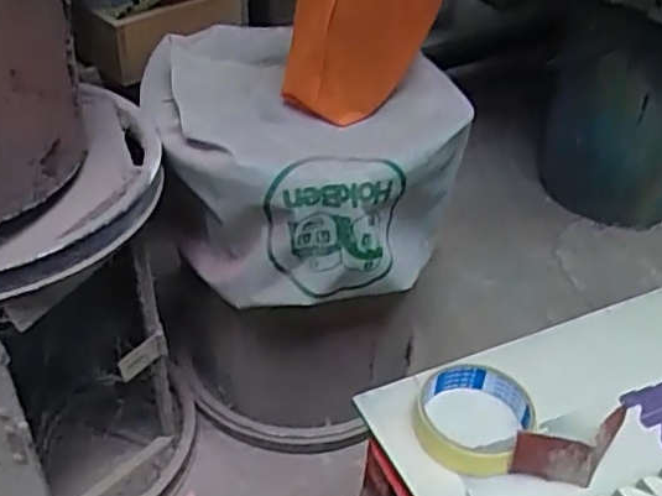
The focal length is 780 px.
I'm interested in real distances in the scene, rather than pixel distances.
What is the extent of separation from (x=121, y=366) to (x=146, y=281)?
0.09 m

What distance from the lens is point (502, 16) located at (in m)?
1.34

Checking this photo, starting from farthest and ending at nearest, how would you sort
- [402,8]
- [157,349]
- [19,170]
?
1. [157,349]
2. [402,8]
3. [19,170]

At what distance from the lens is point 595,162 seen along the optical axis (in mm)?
1136

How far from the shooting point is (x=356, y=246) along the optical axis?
667mm

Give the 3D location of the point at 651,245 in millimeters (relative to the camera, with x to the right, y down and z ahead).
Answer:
(476, -4, 1160)

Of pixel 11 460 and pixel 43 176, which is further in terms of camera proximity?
pixel 11 460

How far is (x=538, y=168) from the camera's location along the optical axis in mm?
1258

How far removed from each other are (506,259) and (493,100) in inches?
12.85

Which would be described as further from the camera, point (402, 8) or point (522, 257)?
point (522, 257)

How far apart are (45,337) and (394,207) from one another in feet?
1.09

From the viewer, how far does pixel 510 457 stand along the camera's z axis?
0.51 m

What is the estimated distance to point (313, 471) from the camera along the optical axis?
0.86 meters

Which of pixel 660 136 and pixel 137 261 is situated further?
pixel 660 136

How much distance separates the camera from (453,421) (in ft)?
1.87

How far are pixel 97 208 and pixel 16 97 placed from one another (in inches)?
3.99

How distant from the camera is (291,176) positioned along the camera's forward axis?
634 millimetres

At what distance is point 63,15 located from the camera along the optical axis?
0.59 m

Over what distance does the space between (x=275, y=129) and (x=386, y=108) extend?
0.11 meters

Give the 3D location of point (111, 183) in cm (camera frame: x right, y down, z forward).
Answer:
(-18.0, -5.3, 63.4)

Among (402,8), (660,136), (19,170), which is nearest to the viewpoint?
(19,170)

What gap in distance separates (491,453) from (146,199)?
1.067ft

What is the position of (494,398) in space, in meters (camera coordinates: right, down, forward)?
(0.121, 0.112, 0.574)
